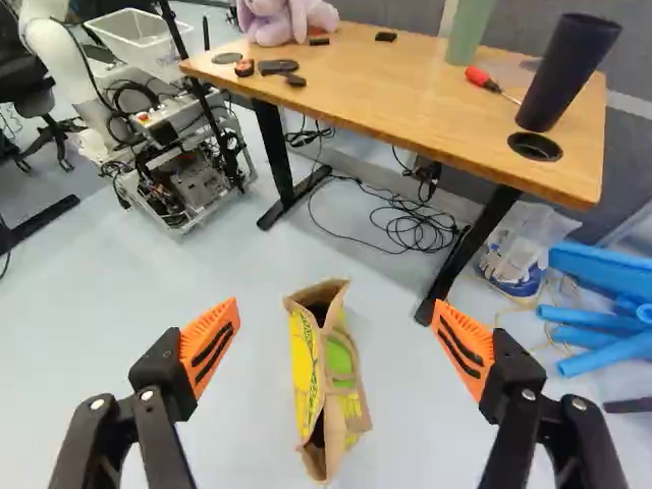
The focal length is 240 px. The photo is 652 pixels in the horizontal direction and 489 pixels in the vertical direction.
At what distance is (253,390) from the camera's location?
2.765 feet

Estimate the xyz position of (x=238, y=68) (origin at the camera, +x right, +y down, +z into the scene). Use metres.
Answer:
(-0.247, -0.472, 0.615)

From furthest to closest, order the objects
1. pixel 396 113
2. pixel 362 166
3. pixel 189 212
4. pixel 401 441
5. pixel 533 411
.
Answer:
pixel 362 166 > pixel 189 212 > pixel 401 441 > pixel 396 113 > pixel 533 411

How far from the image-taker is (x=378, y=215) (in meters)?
1.29

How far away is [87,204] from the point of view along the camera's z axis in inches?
54.40

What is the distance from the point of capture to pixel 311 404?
0.63 m

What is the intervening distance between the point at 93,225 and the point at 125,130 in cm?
71.4

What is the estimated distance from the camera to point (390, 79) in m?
0.60

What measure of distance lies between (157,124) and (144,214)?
70.3 centimetres

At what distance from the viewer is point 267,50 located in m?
0.72

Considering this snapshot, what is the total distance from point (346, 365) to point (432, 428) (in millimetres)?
340

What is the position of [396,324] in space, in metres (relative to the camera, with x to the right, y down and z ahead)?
(0.242, 0.278, 0.960)

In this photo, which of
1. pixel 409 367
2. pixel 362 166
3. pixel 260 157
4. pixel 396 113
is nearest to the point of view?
pixel 396 113

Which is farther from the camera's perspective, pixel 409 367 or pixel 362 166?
pixel 362 166

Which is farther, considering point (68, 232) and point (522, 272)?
point (68, 232)

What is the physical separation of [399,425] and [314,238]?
2.697 feet

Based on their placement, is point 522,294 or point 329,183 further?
point 329,183

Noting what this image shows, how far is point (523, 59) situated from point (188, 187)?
4.203ft

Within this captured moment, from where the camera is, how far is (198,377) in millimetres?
126

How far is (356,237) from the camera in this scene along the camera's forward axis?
1207 mm

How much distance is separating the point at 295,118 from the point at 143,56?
69.2 cm

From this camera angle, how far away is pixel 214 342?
0.470ft

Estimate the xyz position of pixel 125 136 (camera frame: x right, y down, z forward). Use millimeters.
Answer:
(-789, -443, 900)
